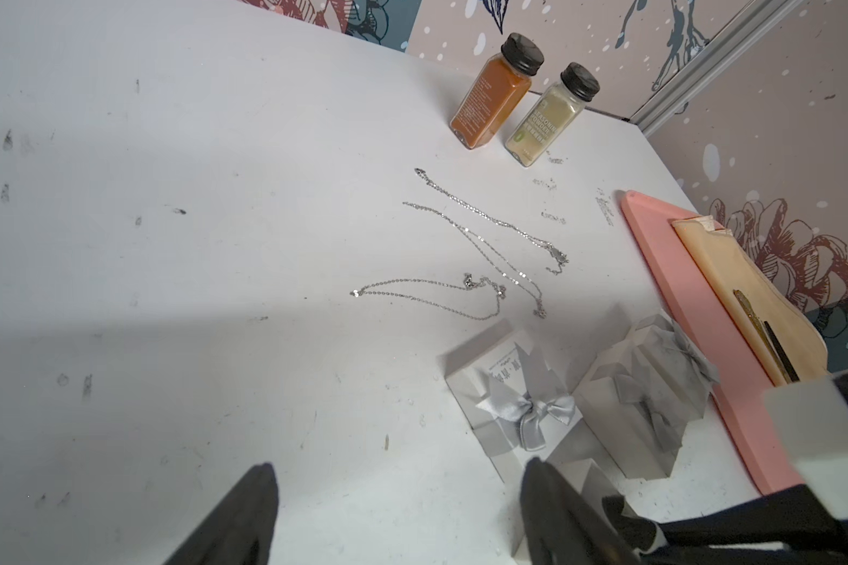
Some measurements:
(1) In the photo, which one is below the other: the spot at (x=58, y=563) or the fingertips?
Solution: the spot at (x=58, y=563)
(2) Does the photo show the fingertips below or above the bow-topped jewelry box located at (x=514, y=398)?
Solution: below
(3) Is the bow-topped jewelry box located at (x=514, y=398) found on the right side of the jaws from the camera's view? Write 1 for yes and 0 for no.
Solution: 1
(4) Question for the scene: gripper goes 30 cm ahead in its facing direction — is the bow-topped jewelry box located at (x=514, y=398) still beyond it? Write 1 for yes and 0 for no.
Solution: 0
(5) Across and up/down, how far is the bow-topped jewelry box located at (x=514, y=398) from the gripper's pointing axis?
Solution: right: 7.8 cm, down: 9.2 cm
